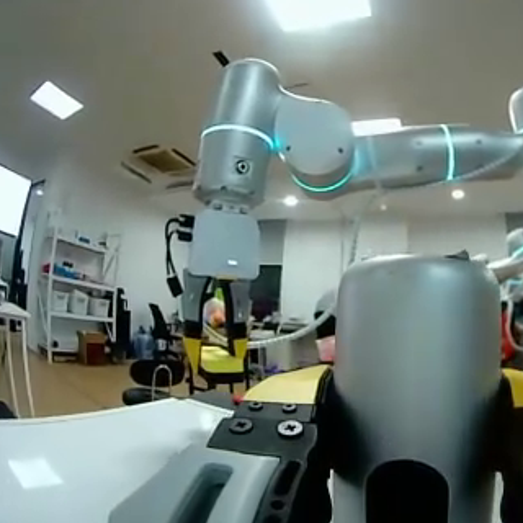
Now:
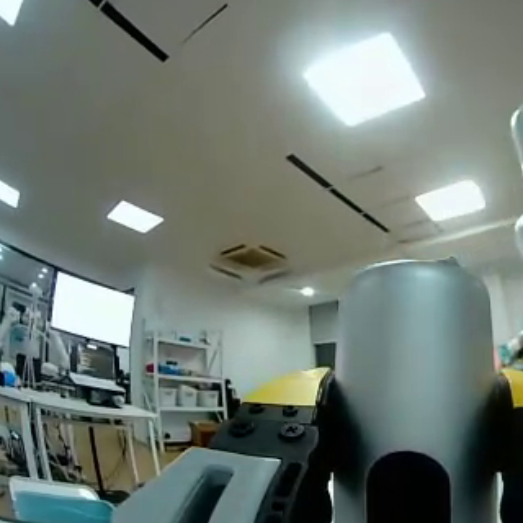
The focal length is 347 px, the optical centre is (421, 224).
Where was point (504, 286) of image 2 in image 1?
[409, 235]
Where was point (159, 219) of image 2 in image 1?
[79, 106]
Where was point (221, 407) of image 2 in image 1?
[110, 318]
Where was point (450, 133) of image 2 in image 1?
[388, 62]
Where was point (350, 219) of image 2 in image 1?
hidden
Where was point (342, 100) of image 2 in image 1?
[285, 2]
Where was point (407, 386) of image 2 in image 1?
moved
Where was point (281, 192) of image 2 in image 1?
[202, 91]
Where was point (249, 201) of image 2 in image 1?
[168, 97]
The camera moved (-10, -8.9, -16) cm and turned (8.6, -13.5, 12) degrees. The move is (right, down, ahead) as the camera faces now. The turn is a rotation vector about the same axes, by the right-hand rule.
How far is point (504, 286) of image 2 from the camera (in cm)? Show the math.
Same point in image 1: (409, 235)
Lens distortion: small
Corrected for the turn = (409, 235) rotated by (-8.6, 13.5, -12) degrees = (500, 282)
Parallax in x = 500 − 504 = -4 px, too small to triangulate
Depth by eye ≈ 522.1 cm
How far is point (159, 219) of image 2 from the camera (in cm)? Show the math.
Same point in image 1: (79, 106)
Lens distortion: too large to triangulate
Depth by eye ≈ 296.6 cm
